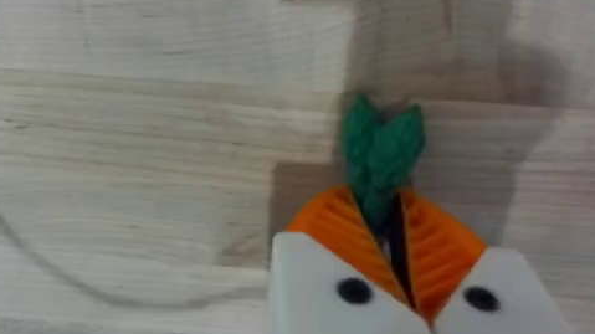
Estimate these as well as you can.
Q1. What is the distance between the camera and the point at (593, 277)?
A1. Looks like 22.5 cm.

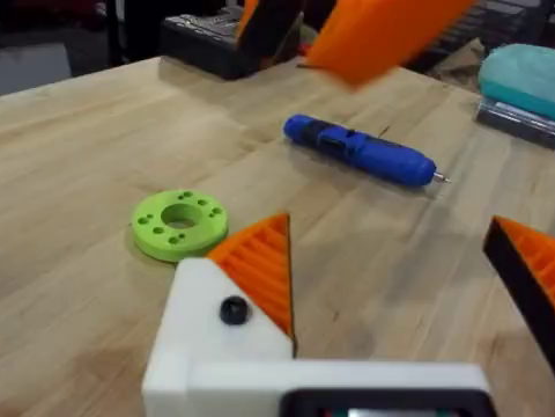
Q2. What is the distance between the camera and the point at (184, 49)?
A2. Looks like 74.3 cm.

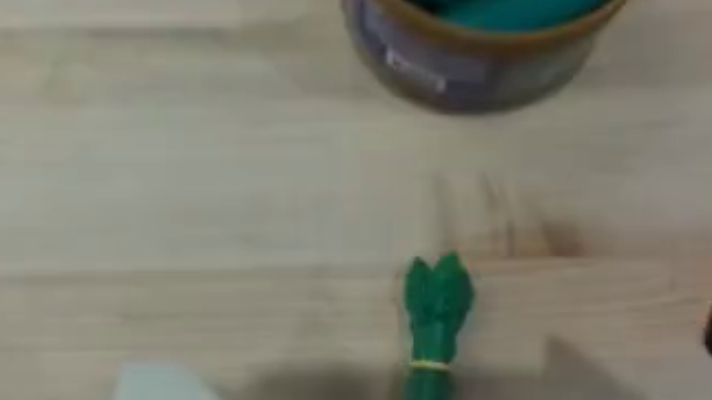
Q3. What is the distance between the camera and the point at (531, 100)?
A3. Looks like 42.5 cm.

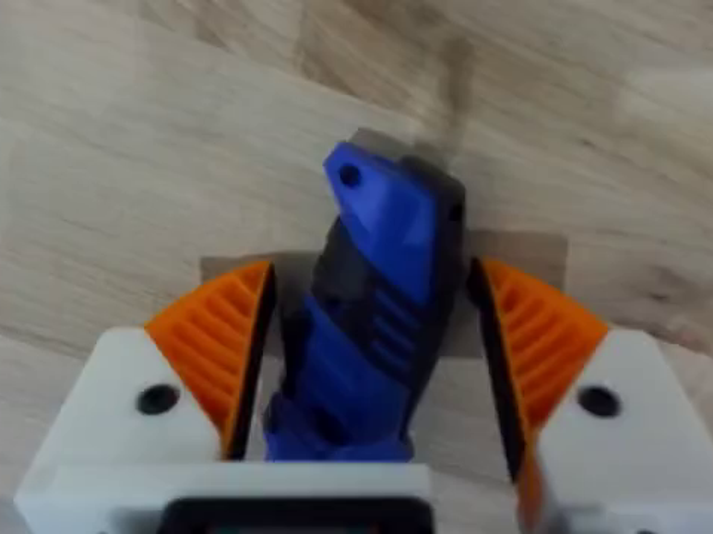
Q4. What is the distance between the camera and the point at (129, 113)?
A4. Looks like 18.7 cm.

